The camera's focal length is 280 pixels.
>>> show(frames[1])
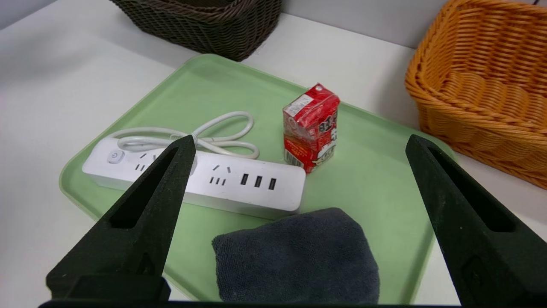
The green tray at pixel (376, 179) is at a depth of 296 millimetres.
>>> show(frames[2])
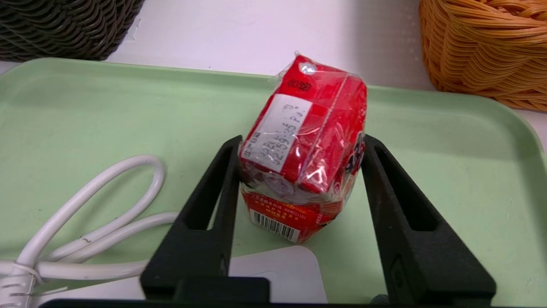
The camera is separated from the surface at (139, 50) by 243 millimetres.
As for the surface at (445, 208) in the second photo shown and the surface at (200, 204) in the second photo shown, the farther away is the surface at (445, 208) in the second photo shown.
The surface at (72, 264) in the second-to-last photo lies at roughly 62 millimetres from the camera.
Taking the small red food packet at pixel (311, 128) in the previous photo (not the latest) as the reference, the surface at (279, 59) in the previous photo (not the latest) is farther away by 181 millimetres.
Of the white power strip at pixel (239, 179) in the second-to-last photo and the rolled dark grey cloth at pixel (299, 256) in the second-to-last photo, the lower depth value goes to the rolled dark grey cloth.
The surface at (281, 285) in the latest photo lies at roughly 119 millimetres from the camera.
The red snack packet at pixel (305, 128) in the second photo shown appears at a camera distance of 96 millimetres.
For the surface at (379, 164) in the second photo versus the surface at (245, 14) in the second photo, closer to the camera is the surface at (379, 164) in the second photo.
